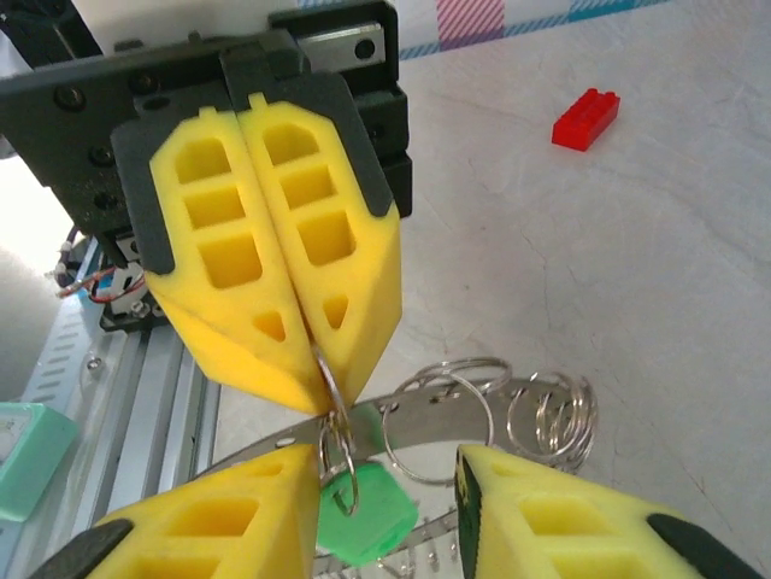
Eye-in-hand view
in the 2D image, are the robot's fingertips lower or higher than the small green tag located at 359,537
higher

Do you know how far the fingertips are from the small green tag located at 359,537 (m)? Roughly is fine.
around 0.03 metres

